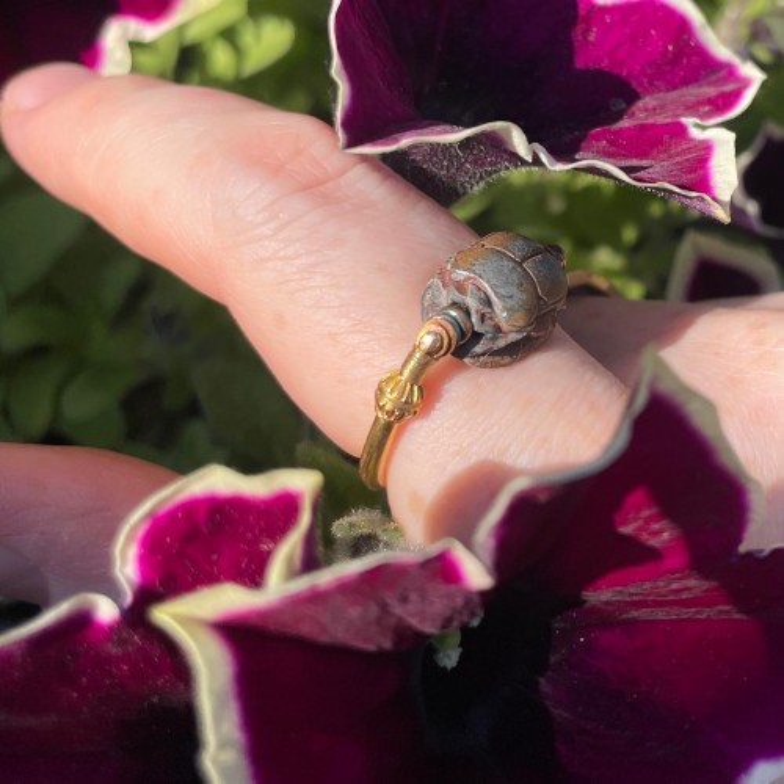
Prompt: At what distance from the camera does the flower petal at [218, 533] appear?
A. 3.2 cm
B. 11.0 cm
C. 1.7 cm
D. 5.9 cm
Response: B

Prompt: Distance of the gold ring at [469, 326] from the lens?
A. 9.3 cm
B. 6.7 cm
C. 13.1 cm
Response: C

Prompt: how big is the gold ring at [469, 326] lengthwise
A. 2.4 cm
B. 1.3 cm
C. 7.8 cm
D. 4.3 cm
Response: A

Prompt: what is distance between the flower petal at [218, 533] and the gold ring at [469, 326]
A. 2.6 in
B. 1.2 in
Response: B

